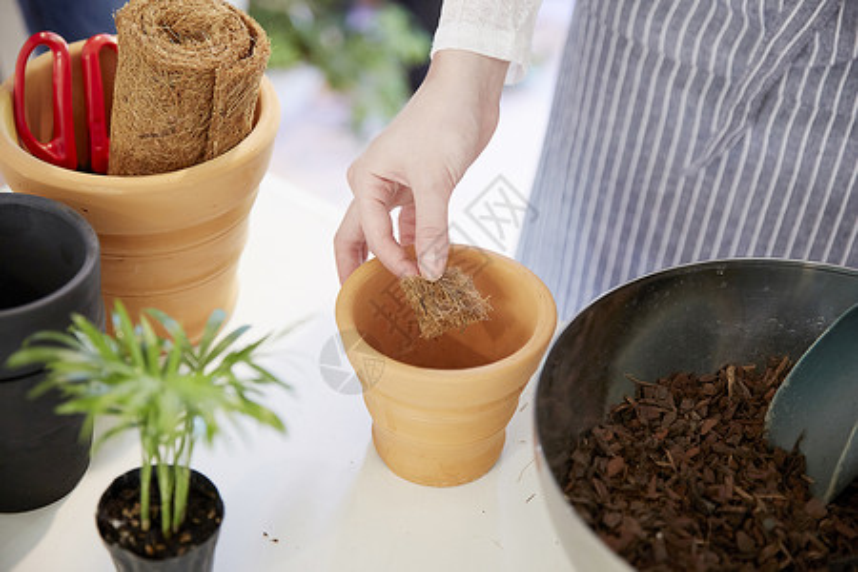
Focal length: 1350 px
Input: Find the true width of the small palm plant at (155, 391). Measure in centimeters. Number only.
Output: 14.7
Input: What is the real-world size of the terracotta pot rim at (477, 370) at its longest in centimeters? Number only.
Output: 14.1
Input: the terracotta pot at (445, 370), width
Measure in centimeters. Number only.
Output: 15.8
